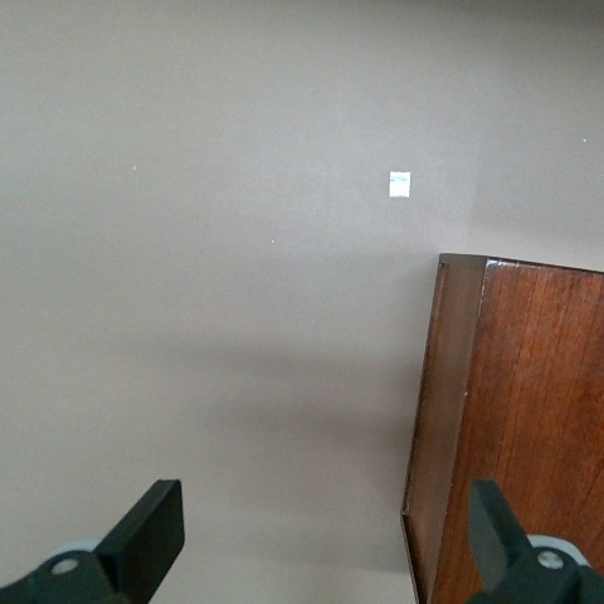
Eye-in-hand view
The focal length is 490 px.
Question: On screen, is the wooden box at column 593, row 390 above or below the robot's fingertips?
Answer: above

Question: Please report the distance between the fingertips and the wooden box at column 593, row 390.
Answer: approximately 0.313 metres

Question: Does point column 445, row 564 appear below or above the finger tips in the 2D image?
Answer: below

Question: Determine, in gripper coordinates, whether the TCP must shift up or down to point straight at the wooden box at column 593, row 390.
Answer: down

